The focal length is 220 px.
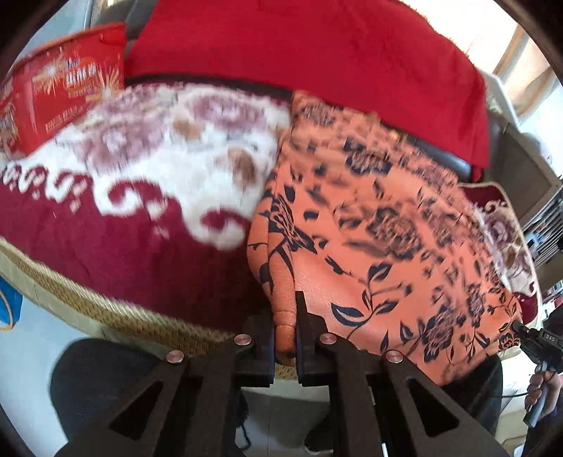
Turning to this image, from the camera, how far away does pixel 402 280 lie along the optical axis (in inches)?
7.09

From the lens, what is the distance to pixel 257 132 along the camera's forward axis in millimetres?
284

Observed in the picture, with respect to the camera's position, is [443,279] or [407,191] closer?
[443,279]

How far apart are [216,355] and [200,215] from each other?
13.8 cm

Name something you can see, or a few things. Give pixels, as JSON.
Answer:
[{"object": "red printed box", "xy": [60, 95]}, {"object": "red cushion", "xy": [317, 53]}]

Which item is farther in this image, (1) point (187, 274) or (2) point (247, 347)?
(1) point (187, 274)

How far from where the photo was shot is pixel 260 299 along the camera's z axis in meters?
0.162

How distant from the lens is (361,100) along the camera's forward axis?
42.9 cm

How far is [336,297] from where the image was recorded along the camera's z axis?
0.516 ft

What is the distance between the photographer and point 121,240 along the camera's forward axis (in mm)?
142

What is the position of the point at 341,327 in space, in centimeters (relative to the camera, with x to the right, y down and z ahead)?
(4.3, 6.1, 14.1)

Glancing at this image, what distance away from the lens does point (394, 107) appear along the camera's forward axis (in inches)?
17.01

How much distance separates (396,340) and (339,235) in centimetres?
11.0

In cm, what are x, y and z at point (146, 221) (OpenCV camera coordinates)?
(-11.4, -1.7, 15.7)

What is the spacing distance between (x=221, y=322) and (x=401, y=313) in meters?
0.150

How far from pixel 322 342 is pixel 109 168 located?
0.807 feet

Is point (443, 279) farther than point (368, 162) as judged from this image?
No

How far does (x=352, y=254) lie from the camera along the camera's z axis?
19.0 centimetres
